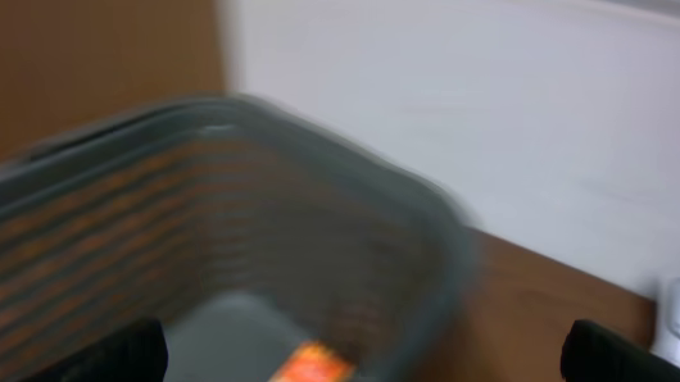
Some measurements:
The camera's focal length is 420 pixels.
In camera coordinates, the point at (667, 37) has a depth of 419 mm.
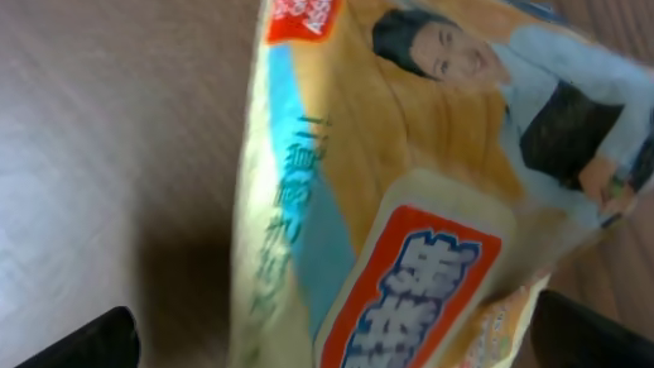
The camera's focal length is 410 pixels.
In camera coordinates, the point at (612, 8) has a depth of 140 mm.
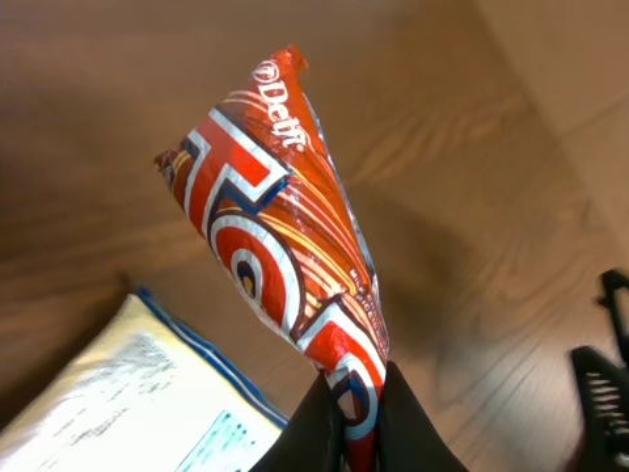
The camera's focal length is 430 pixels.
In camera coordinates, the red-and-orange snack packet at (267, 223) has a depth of 85 mm.
